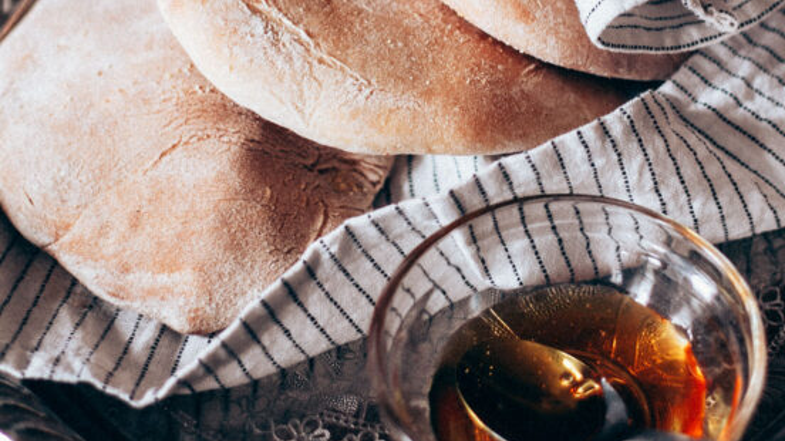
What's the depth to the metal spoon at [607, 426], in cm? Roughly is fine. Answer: 46cm
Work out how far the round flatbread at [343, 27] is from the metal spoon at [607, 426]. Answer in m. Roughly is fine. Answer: 0.13m
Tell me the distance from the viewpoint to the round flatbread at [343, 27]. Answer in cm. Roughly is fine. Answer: 50cm
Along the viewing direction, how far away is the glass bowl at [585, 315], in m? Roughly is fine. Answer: 0.48m
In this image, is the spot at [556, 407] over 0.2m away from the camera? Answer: yes
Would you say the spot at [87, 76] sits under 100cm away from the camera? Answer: yes
